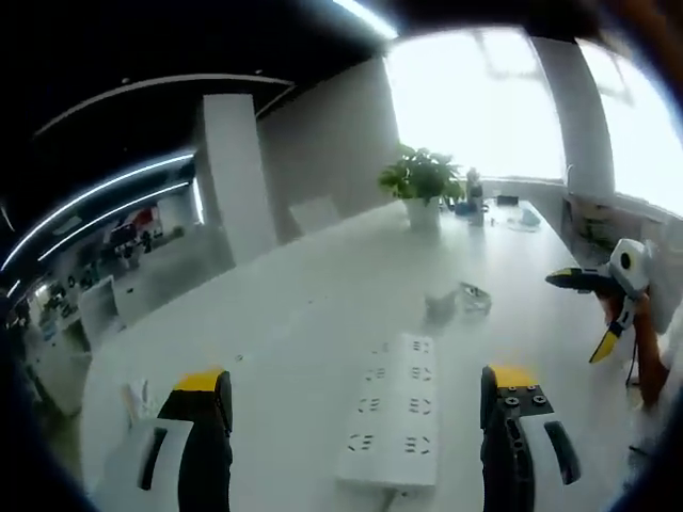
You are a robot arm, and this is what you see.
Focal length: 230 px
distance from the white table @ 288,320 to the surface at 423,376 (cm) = 29.5
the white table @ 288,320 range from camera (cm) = 43.7
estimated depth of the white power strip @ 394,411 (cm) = 19.0
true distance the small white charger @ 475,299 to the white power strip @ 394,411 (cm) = 28.1
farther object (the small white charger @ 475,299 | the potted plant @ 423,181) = potted plant
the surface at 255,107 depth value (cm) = 255.1
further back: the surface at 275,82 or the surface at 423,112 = surface at 275,82
